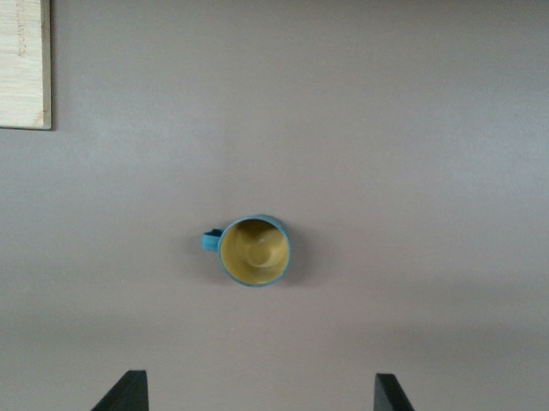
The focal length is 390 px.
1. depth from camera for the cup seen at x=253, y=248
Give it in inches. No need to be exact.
Roughly 21 in.
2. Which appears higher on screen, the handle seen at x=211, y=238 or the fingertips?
The handle seen at x=211, y=238.
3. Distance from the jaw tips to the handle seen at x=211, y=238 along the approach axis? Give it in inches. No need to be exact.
Roughly 12 in.
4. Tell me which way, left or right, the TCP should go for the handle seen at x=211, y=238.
Left.
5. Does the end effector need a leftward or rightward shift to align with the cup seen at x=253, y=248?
Left.
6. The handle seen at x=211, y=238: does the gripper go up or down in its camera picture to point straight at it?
Up.
